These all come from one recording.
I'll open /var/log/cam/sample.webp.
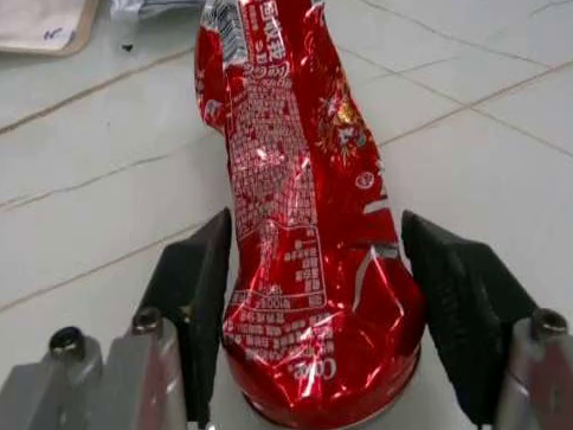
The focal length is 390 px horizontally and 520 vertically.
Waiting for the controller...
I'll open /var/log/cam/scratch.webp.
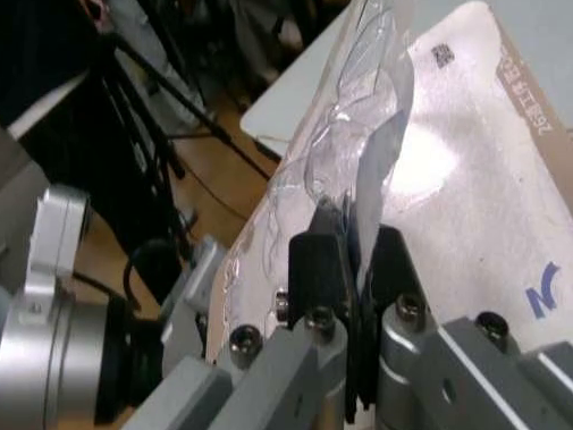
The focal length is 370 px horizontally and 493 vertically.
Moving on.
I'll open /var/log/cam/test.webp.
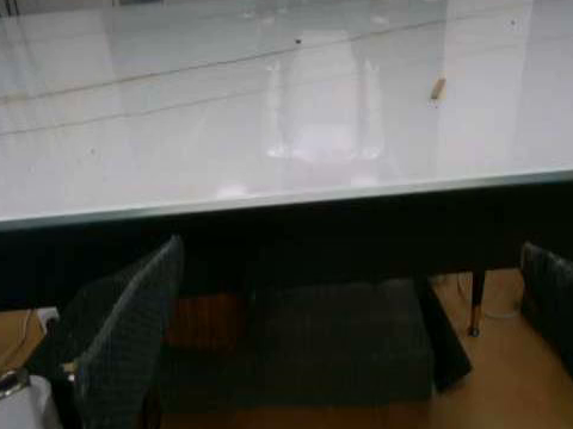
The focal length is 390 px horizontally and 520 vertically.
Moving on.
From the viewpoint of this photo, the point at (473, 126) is 195 mm away.
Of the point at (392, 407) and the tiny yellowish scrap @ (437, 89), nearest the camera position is the tiny yellowish scrap @ (437, 89).
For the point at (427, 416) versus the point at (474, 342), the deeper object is the point at (474, 342).
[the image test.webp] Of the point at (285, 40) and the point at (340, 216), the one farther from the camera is the point at (285, 40).
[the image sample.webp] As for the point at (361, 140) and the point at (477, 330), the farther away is the point at (361, 140).
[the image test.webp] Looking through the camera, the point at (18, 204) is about 180 mm away.
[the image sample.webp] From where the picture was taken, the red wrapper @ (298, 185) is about 117 mm away.
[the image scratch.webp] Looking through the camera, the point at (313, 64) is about 686 mm away.
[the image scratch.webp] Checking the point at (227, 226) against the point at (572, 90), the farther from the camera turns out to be the point at (227, 226).
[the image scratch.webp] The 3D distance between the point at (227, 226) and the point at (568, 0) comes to 1648 mm.
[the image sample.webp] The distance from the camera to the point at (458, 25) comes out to 213 mm.
